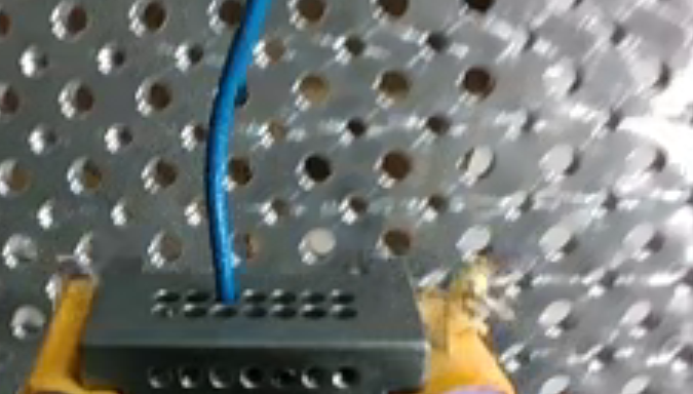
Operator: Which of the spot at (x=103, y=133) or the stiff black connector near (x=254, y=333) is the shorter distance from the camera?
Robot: The stiff black connector near (x=254, y=333).
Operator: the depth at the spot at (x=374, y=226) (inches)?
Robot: About 9.4 inches.
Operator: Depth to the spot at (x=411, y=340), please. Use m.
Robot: About 0.113 meters.
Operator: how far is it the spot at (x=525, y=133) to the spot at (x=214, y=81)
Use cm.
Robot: About 7.8 centimeters.
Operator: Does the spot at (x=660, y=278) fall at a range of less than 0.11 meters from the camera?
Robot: No.
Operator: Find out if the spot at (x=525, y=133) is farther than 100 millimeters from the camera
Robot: Yes.
